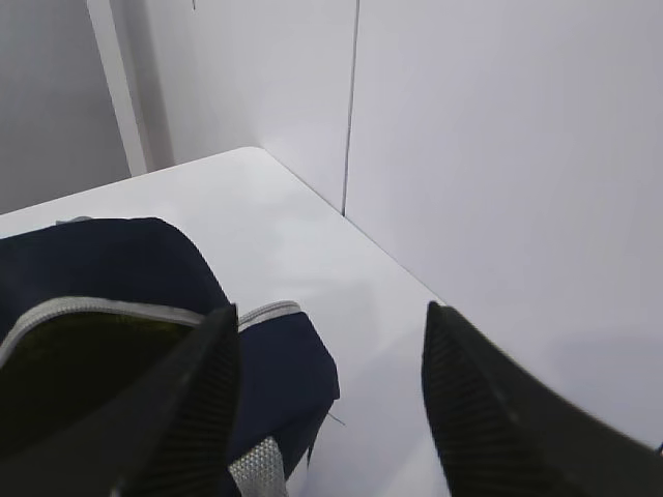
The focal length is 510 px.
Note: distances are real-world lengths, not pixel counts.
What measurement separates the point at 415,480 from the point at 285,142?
46.2cm

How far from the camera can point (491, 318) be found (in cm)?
48.4

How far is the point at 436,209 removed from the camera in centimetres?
49.2

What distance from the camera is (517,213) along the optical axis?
41.5 centimetres

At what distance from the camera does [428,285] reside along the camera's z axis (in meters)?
0.548

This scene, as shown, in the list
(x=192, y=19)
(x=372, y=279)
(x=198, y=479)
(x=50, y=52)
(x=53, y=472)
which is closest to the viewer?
(x=53, y=472)

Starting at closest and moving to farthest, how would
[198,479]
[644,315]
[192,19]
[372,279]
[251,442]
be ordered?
[198,479]
[251,442]
[644,315]
[372,279]
[192,19]

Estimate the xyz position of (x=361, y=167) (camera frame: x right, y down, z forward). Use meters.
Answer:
(0.030, -0.070, 0.569)

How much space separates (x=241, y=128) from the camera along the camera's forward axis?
2.655 ft

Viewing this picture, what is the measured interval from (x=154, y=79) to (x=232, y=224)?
0.598 meters

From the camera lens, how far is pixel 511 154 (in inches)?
15.72

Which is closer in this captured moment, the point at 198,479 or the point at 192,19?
the point at 198,479

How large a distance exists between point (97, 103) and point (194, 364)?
1287 millimetres

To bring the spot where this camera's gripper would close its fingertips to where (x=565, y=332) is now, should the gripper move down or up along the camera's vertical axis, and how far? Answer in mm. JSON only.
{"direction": "down", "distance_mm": 60}

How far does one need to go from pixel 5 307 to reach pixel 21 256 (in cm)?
2.3

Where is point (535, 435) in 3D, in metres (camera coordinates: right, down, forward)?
(0.027, 0.028, 0.068)

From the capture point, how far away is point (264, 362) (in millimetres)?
210

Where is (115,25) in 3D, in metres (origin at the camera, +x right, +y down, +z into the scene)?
(-0.482, -0.450, 1.130)

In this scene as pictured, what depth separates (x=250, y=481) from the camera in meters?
0.188

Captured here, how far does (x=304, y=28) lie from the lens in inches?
22.20

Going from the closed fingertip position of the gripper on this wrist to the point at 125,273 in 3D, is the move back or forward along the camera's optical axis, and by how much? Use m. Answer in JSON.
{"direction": "forward", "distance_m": 0.107}

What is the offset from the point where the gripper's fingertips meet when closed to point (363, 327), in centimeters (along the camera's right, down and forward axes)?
(3.1, 7.4, 39.3)

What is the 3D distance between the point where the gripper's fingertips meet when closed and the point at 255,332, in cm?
10.1

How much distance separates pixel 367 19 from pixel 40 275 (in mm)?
372

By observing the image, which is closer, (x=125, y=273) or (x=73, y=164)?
(x=125, y=273)

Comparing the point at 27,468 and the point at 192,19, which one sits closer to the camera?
the point at 27,468

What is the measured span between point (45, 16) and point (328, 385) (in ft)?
3.712
